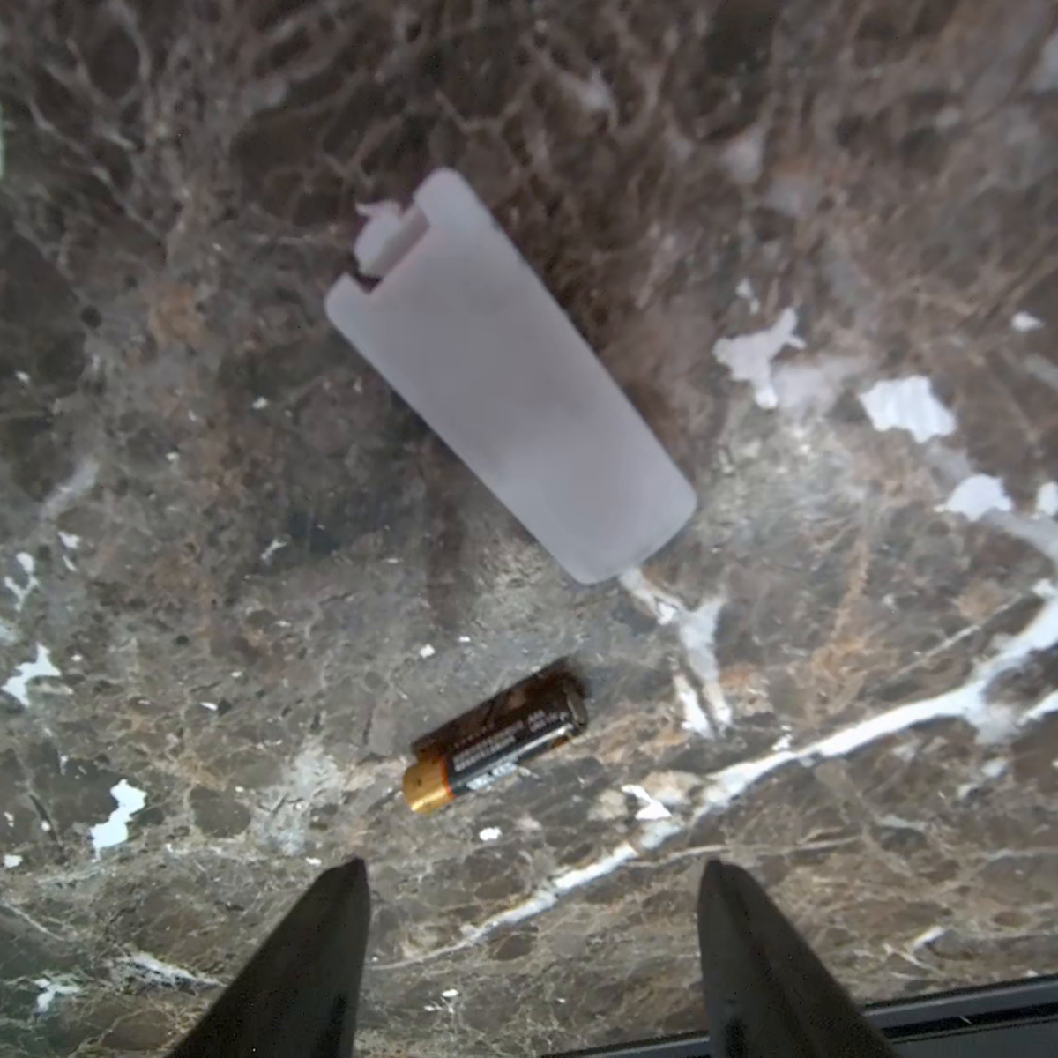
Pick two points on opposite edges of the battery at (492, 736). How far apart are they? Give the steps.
True span ~ 1.5 cm
Endpoints: (475, 706), (511, 770)
Apparent span = sqrt((511 - 475)**2 + (770 - 706)**2) = 73 px
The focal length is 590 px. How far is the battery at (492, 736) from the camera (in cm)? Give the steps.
Depth = focal length * true span / apparent span = 590 * 1.5 / 73 = 12.1 cm
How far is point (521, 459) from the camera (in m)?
0.092
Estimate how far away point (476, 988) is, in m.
0.177
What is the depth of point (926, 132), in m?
0.075
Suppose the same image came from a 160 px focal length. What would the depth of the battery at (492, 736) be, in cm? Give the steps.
Depth = focal length * true span / apparent span = 160 * 1.5 / 73 = 3.3 cm
